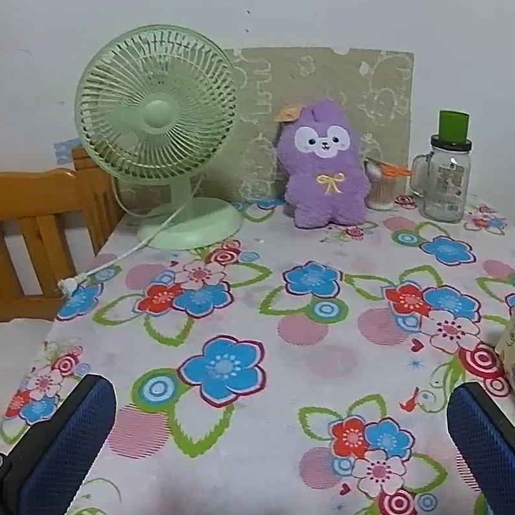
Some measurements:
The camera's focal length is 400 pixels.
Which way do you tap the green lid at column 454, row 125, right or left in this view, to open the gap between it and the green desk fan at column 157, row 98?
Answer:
right
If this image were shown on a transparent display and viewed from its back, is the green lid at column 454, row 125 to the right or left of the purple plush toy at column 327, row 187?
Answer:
left
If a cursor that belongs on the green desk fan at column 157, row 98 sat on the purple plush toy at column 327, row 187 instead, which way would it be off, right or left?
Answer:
right
